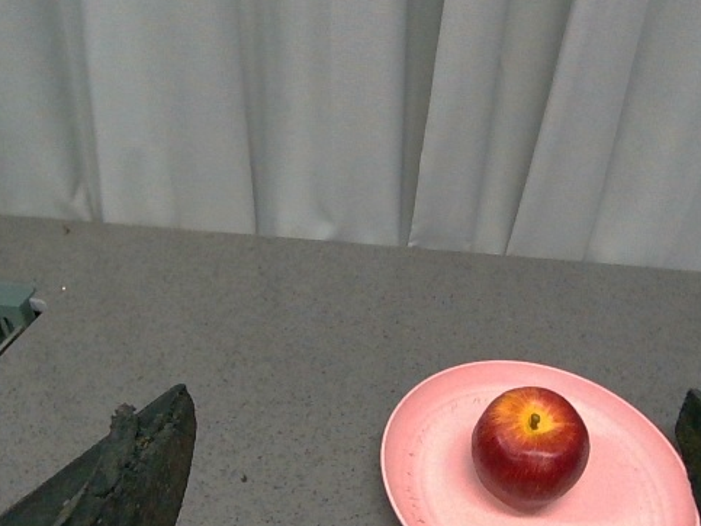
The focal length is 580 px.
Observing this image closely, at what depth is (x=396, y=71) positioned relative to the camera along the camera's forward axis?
0.650 m

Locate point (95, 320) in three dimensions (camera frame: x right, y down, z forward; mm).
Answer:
(-260, 59, 599)

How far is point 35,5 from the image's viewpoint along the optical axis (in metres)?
0.671

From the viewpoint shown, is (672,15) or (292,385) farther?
(672,15)

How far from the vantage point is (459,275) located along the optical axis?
0.696 m

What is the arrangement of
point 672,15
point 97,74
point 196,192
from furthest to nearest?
1. point 196,192
2. point 97,74
3. point 672,15

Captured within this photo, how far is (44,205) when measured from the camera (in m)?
0.790

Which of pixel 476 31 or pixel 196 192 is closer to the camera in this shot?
pixel 476 31

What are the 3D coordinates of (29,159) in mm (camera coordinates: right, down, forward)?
(-404, -130, 755)

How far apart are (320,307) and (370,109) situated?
23.2 cm

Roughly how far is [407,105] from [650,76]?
0.268 m

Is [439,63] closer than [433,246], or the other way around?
[439,63]

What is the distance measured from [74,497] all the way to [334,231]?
692mm

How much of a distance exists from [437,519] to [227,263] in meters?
0.417

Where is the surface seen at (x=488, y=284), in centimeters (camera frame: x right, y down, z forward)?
(16.3, 2.5, 67.8)

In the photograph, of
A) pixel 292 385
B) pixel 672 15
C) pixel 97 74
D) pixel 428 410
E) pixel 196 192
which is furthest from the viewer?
pixel 196 192

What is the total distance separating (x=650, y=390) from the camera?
523 mm

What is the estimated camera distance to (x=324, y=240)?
763mm

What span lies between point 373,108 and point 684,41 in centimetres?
33.4

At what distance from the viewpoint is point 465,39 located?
612 mm

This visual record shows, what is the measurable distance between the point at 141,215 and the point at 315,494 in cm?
50.3

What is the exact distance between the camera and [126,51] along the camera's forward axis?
2.213 ft

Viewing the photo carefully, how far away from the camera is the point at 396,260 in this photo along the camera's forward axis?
0.721m
